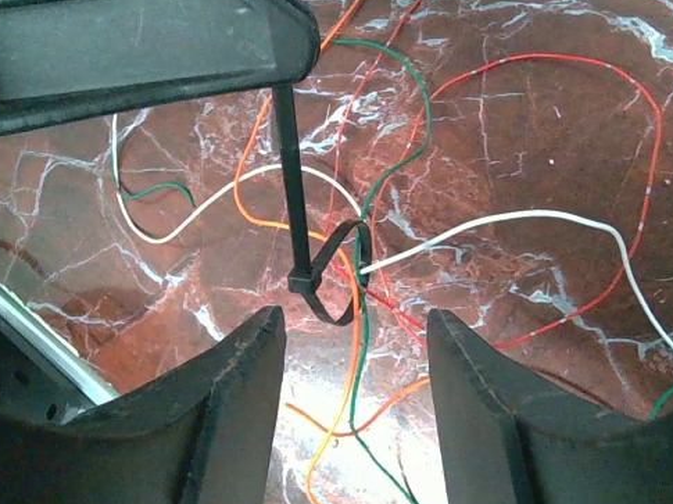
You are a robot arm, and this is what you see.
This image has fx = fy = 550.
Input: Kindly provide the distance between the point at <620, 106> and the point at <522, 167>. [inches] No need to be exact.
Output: It comes to 2 inches.
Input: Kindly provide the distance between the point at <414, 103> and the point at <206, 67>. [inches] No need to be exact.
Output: It comes to 7 inches.
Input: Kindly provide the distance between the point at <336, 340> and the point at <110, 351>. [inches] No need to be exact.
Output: It comes to 6 inches.
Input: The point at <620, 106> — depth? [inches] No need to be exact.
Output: The point at <620, 106> sits about 9 inches away.
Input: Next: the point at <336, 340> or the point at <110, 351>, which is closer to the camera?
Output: The point at <336, 340>.
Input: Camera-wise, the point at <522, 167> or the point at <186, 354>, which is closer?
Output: Going with the point at <522, 167>.
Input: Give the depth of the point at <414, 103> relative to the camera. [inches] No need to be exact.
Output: Depth: 11 inches.
